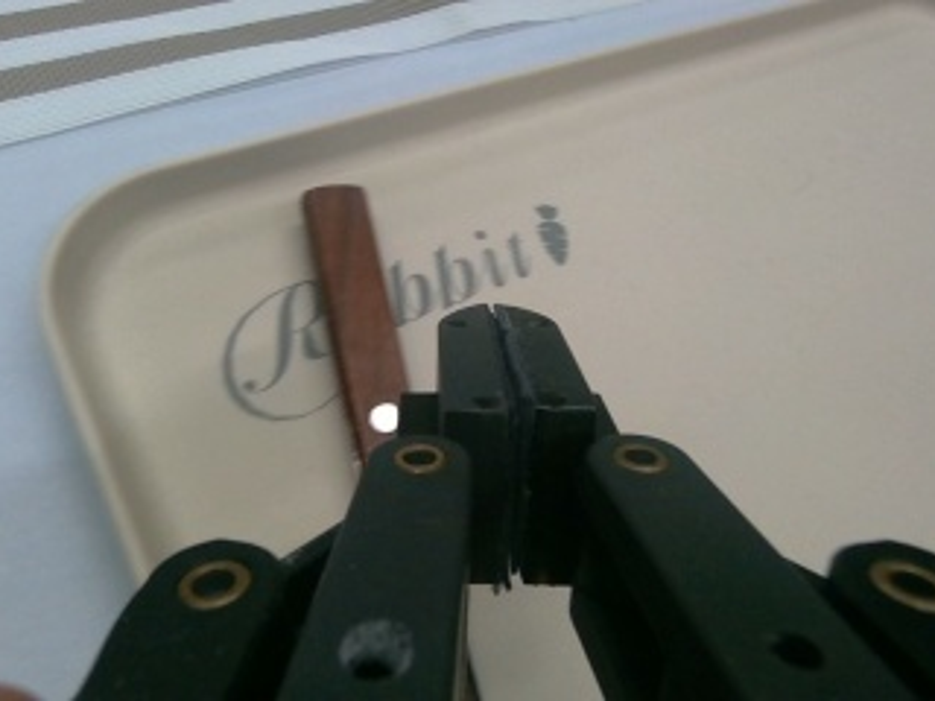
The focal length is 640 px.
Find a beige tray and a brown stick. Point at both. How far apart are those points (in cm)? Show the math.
Beige tray: pixel (831, 220), depth ≈ 20.4 cm
Brown stick: pixel (352, 308), depth ≈ 14.6 cm
Gap across the image ≈ 15.2 cm
Depth gap = 20.4 - 14.6 = 5.8 cm
Total distance = sqrt(gap across the image^2 + depth gap^2) = sqrt(15.2^2 + 5.8^2) = 16.3 cm
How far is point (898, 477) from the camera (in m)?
0.165
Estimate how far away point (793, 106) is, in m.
0.227
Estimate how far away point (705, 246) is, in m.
0.188
